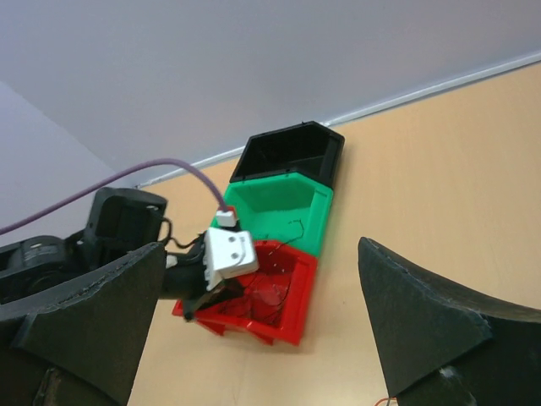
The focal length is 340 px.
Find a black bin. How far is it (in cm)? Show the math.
Location: (307, 148)
Endpoints: (244, 150), (340, 156)
Size in the image = √((340 - 244)² + (156 - 150)²) = 96 px
Actual size ≈ 18.3 cm
Depth = focal length · actual size / size in the image = 340 · 18.3 / 96 = 64.8 cm
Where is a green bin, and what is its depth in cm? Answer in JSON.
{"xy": [282, 207], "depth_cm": 59.0}
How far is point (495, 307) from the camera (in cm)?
7.3
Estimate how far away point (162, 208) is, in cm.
34.8
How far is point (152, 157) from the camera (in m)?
0.90
